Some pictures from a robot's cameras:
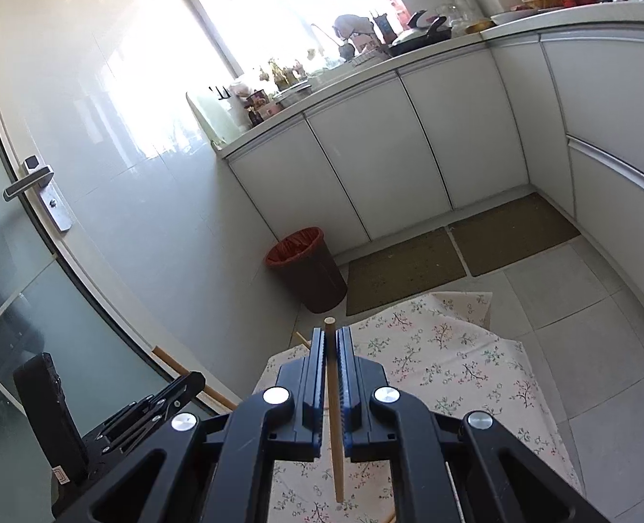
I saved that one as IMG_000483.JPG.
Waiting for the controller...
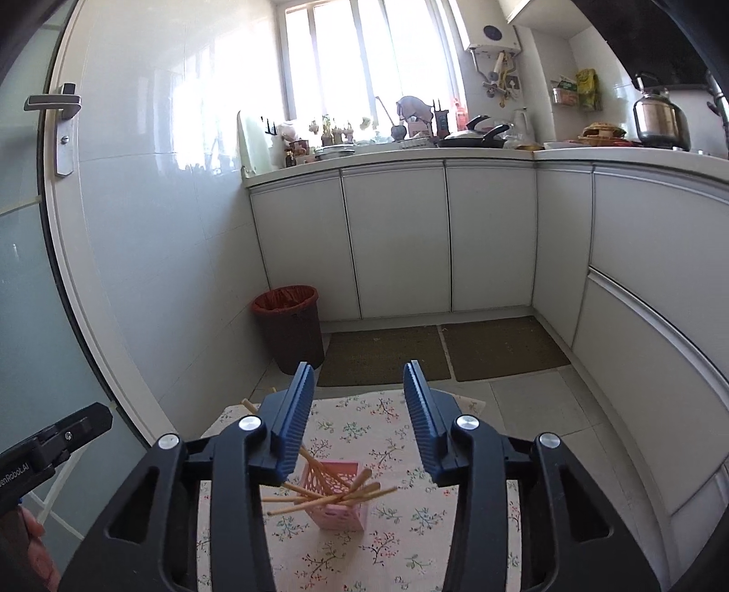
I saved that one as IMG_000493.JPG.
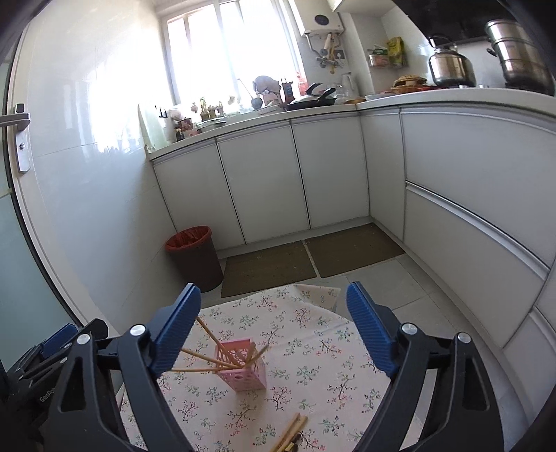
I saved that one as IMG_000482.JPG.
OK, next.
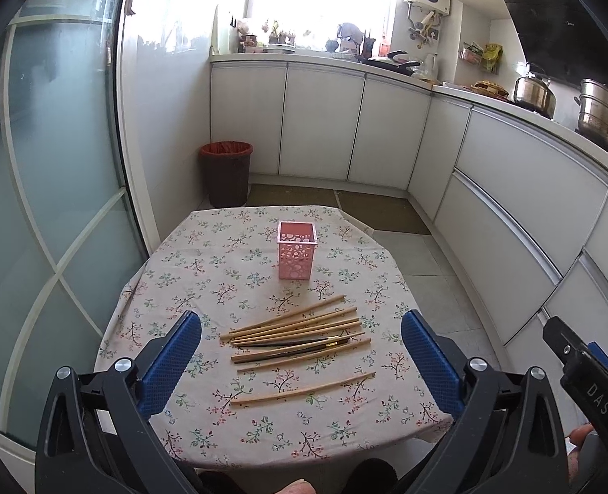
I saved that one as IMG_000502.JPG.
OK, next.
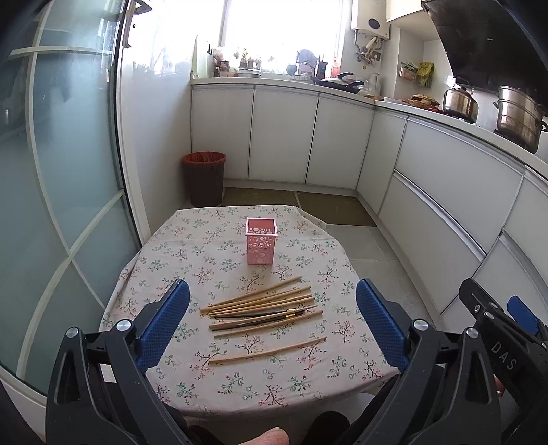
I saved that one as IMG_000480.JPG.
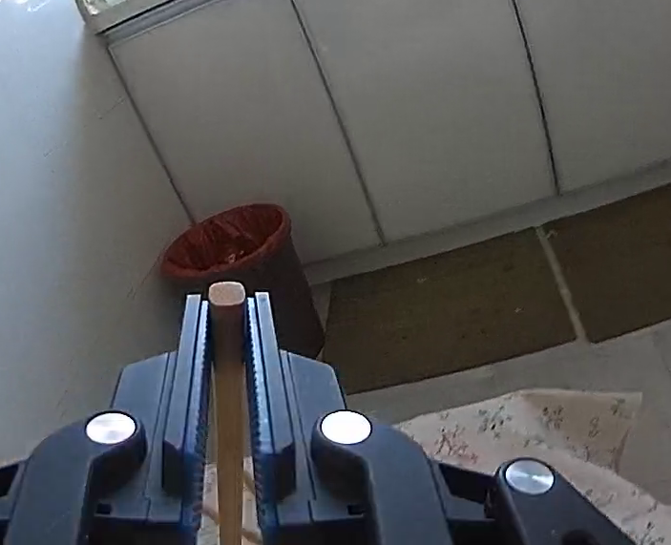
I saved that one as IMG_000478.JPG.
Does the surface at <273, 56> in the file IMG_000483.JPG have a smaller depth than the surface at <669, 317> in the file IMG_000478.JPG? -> no
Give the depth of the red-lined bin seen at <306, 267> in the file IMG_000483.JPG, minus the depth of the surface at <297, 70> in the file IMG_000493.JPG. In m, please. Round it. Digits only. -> -0.23
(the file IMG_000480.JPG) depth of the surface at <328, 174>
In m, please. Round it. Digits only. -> 1.45
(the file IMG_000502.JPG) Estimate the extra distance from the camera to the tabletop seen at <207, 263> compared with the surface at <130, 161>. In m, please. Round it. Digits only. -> 0.13
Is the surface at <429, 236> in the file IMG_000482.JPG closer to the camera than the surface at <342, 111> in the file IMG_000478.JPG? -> yes
